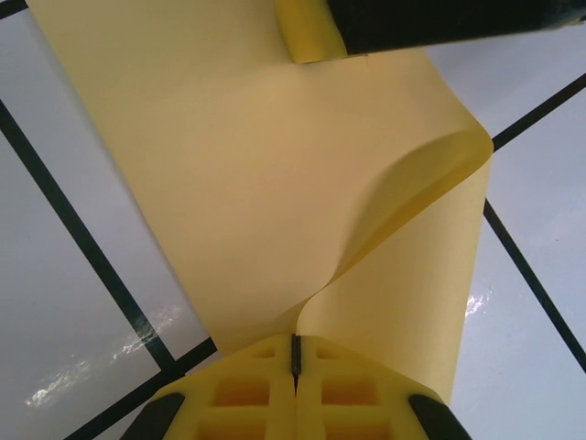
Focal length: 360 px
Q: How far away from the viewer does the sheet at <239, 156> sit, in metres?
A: 0.098 m.
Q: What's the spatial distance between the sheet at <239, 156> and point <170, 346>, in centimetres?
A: 5.2 cm.
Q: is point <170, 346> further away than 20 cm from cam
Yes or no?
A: No.
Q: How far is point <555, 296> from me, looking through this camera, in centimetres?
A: 11.2 cm.
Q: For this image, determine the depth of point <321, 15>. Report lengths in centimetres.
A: 6.9 cm.
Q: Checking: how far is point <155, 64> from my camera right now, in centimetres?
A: 9.6 cm.
